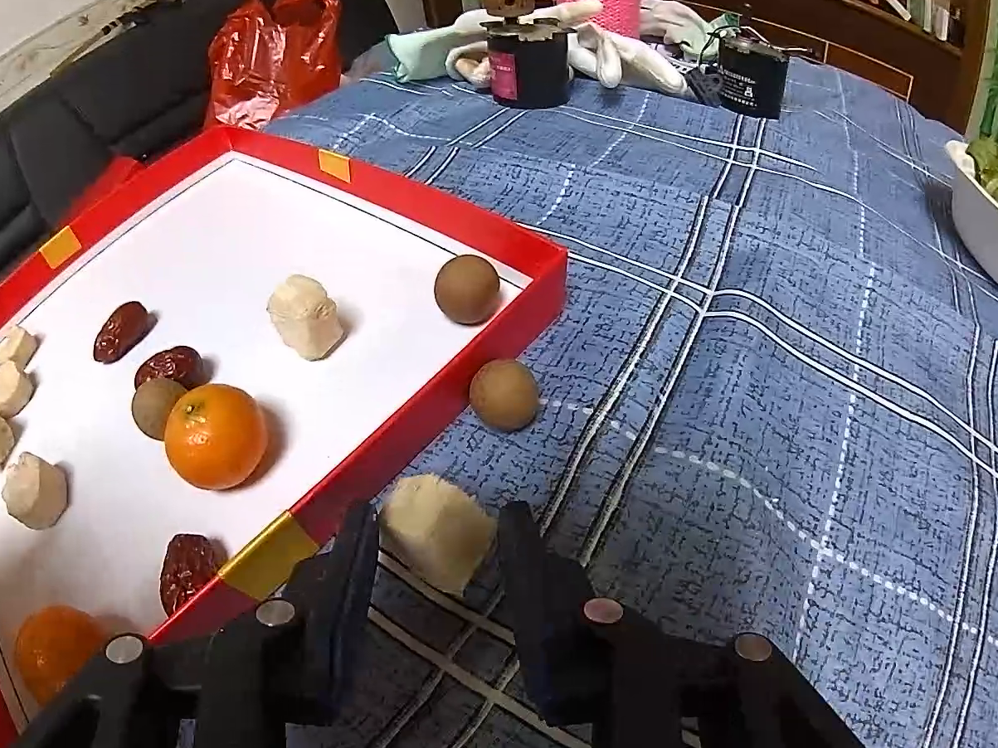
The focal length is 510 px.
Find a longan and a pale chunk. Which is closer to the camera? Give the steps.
Longan: pixel (504, 395), depth ≈ 14.6 cm
Pale chunk: pixel (435, 533), depth ≈ 10.9 cm
Compare the depths: 10.9 < 14.6
Closer: pale chunk
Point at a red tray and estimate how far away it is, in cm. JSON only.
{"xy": [504, 235], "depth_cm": 18.3}
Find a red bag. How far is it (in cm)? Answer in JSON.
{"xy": [270, 51], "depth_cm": 68.9}
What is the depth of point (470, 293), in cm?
17.4
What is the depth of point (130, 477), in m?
0.159
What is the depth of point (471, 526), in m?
0.112
